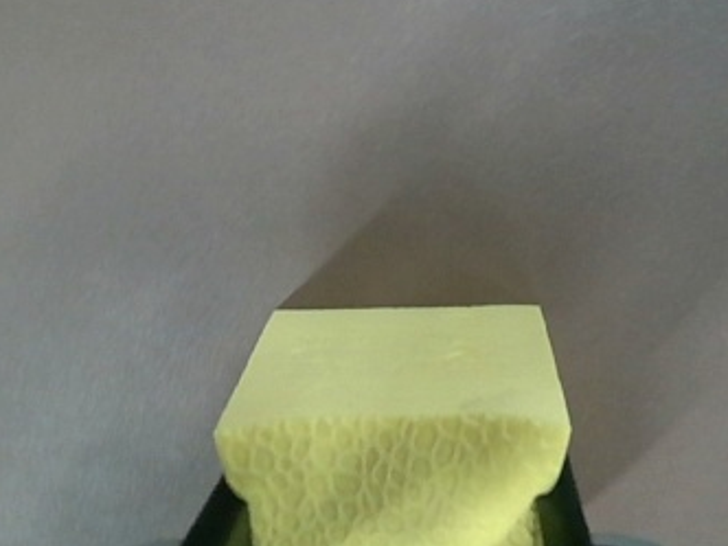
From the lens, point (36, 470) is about 8.5 inches away.
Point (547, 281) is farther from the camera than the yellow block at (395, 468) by 2.1 inches.
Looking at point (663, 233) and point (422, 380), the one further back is point (663, 233).
